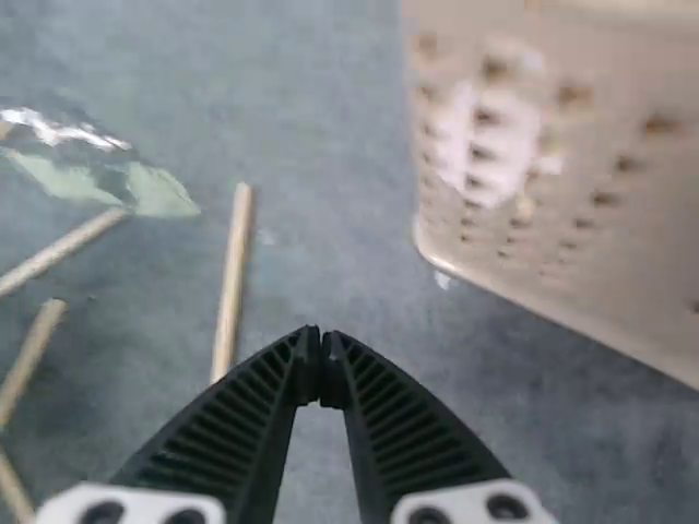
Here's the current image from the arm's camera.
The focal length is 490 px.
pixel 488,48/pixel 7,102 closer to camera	Pixel 488,48.
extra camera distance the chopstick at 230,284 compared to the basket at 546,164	11.5 centimeters.
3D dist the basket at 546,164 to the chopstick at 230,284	15.9 centimeters.
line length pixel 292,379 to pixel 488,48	8.1 centimeters.
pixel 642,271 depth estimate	13.8 centimeters.
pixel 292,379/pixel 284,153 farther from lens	Pixel 284,153.
